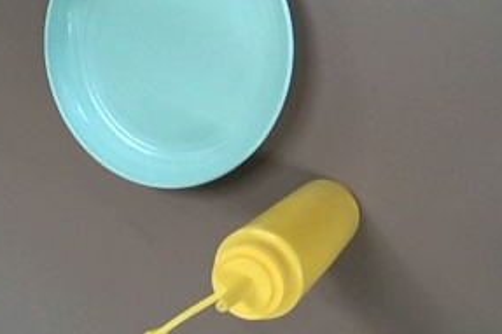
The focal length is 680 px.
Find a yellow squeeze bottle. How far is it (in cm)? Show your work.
Location: (275, 259)
Endpoints: (222, 243), (290, 311)
Size in pixels = √((290 - 222)² + (311 - 243)²) = 96 px
Physical size ≈ 4.8 cm
Distance from the camera = focal length × physical size / size in pixels = 680 × 4.8 / 96 = 34.0 cm
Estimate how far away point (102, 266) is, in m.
0.557
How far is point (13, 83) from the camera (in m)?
0.570
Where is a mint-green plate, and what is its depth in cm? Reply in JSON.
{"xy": [170, 25], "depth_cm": 49.0}
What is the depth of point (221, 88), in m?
0.479
